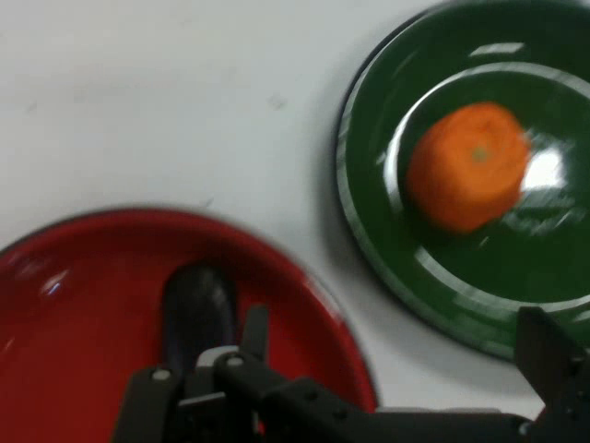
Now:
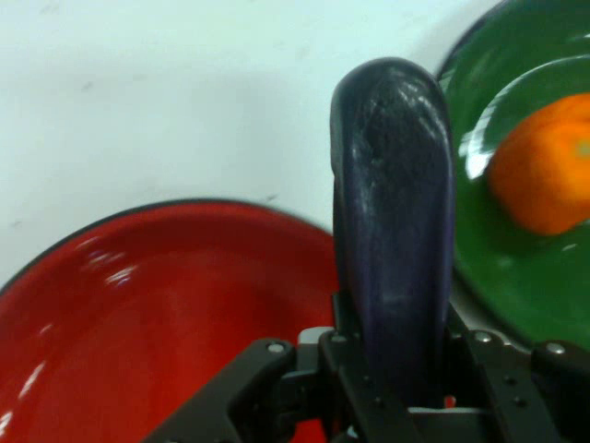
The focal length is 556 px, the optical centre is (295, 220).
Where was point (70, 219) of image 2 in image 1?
[10, 230]
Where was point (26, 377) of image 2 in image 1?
out of view
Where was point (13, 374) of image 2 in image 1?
out of view
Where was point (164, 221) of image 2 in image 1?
[93, 231]
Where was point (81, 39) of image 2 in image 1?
[22, 59]
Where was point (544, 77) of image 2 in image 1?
[456, 86]
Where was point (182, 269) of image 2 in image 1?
[115, 275]
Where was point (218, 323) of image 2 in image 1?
[150, 325]
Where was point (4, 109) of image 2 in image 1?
out of view
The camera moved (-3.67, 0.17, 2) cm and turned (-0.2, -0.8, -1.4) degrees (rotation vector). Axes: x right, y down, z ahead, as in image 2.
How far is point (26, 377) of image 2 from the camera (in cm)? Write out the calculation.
Same point in image 1: out of view, so can't triangulate
Depth by eye ~ 27.8 cm
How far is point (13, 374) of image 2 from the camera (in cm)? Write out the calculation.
Same point in image 1: out of view, so can't triangulate
Depth by eye ~ 27.5 cm
